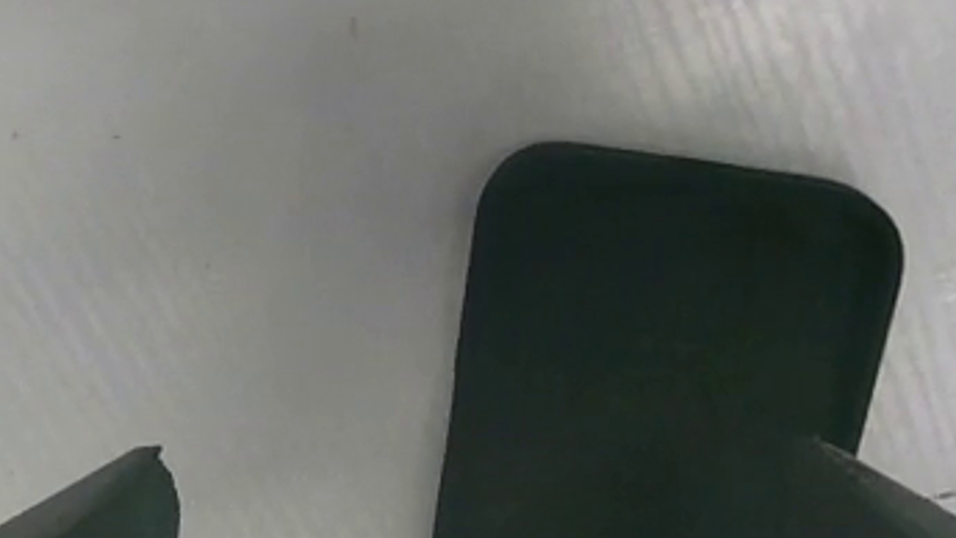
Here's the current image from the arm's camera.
left or right from the jaws to the case at 655,497 - right
fingers to the case at 655,497 forward along the gripper's pointing direction - 32mm
